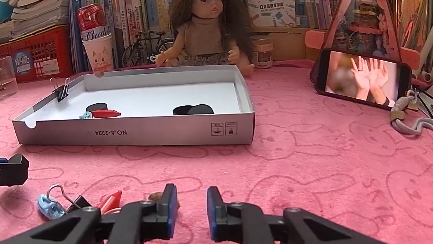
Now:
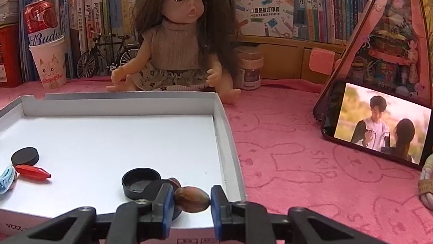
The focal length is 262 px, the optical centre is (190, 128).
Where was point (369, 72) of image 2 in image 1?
[351, 43]
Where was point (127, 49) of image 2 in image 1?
[164, 43]
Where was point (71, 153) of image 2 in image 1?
[132, 105]
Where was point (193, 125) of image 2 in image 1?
[219, 87]
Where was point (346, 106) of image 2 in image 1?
[332, 68]
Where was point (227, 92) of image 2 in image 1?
[244, 67]
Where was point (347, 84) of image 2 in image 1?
[332, 52]
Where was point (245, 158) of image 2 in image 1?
[256, 103]
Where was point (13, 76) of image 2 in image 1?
[65, 68]
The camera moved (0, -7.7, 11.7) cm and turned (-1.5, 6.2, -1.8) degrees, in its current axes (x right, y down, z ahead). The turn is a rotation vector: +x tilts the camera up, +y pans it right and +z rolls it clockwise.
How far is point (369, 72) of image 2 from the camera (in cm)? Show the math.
Match in image 1: (351, 43)
Lens distortion: too large to triangulate
Depth by eye ≈ 28.1 cm
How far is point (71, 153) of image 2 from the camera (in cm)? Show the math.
Match in image 1: (132, 105)
Lens distortion: too large to triangulate
Depth by eye ≈ 26.6 cm
